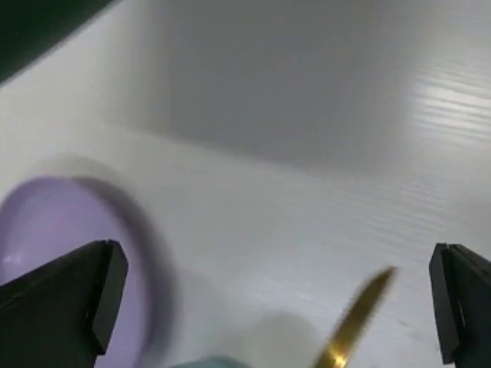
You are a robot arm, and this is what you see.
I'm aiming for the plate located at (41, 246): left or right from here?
left
